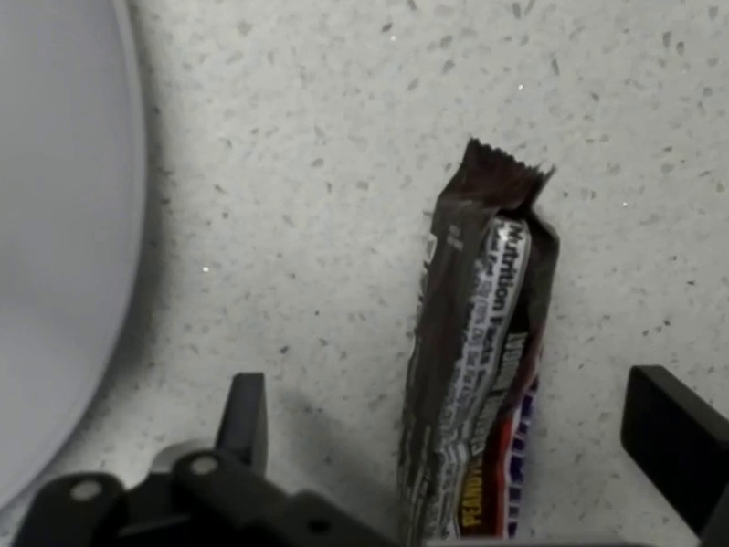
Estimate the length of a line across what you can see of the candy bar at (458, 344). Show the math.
Real size ~ 3.0 cm
Endpoints: (414, 338), (540, 357)
Size in the image = sqrt((540 - 414)**2 + (357 - 338)**2) = 127 px
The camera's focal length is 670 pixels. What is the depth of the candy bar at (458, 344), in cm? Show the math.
Depth = focal length * real size / size in the image = 670 * 3.0 / 127 = 15.8 cm
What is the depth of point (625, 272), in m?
0.17
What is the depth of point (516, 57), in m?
0.15
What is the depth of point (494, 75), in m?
0.16
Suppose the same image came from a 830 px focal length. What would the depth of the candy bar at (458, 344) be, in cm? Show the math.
Depth = focal length * real size / size in the image = 830 * 3.0 / 127 = 19.6 cm
